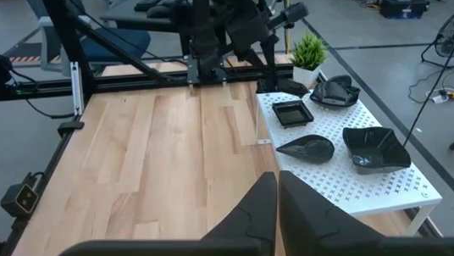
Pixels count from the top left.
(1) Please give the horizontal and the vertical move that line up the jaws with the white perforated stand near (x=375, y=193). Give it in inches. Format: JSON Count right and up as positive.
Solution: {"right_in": 6.8, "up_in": -6.6}
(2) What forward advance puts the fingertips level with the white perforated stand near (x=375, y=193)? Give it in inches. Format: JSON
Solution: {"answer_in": 10.0}
